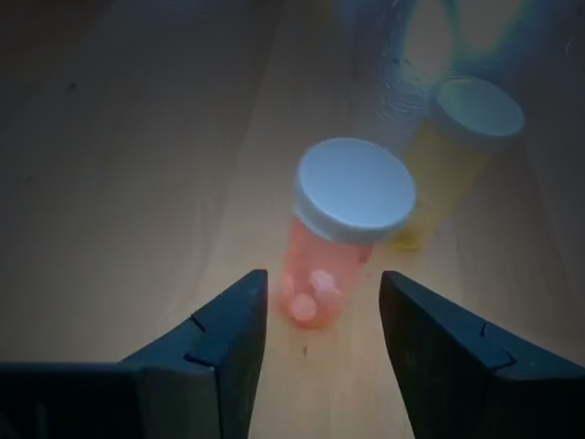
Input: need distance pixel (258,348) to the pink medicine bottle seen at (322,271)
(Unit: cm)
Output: 2.6
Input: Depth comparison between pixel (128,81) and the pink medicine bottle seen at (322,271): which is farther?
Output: pixel (128,81)
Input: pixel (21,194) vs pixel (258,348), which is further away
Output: pixel (21,194)
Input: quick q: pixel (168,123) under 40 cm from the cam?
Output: Yes.
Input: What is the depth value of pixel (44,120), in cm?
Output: 16.6
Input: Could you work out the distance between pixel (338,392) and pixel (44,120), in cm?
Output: 16.0
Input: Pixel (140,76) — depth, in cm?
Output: 19.3
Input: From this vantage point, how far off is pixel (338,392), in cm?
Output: 12.1
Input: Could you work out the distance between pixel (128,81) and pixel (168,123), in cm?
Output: 3.5
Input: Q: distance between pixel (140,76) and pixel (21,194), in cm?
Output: 8.3
